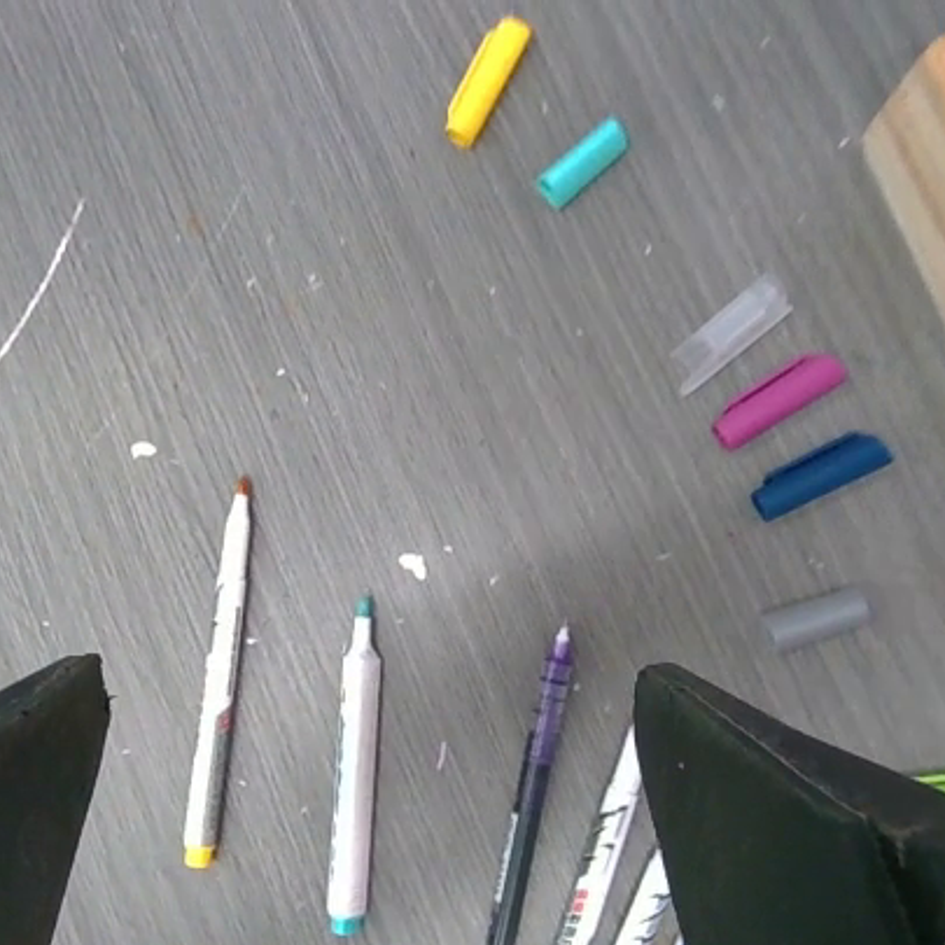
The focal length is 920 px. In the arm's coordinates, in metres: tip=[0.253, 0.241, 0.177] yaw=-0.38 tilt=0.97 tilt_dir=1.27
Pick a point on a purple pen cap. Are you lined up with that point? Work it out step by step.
Purple pen cap: pixel (815, 374)
Where the gripper would land if lowered vertically: (429, 665)
Error right in the image ≈ 0.123 m
Error up in the image ≈ 0.090 m
Image right, in the arm's axes = (cos(yaw), sin(yaw)) = (cos(-0.38), sin(-0.38)) = (0.929, -0.371)
Image up, in the arm's axes = (-sin(yaw), cos(yaw)) = (0.371, 0.929)
Move = error right * image right + error up * image up = 0.123 * (0.929, -0.371) + 0.090 * (0.371, 0.929) = (0.148, 0.038) m
New position = tip + move = (0.253, 0.241) + (0.148, 0.038) = (0.401, 0.279) m
Distance to move = sqrt(0.148^2 + 0.038^2) = 0.153 m
Lined up (within 0.02 m)? 0.153 >= 0.02, so no
